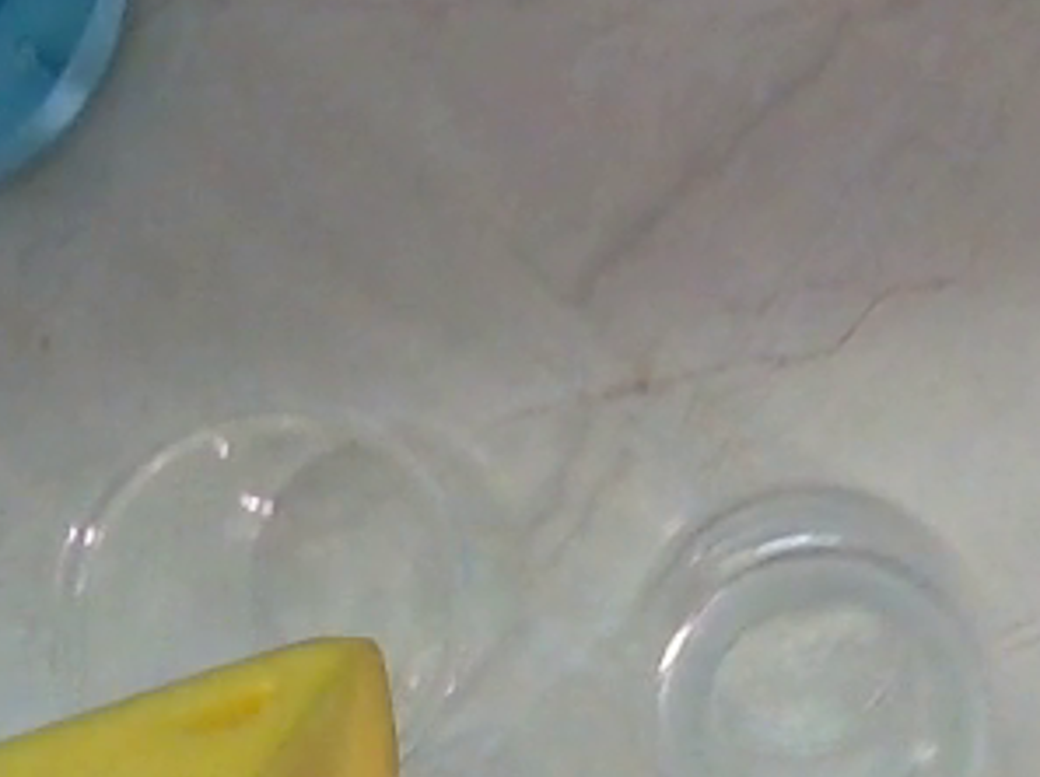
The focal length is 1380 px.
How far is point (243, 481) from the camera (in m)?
0.219
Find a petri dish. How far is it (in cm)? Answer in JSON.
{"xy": [817, 663], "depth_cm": 21.3}
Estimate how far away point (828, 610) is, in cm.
21.5
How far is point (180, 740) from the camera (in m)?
0.075
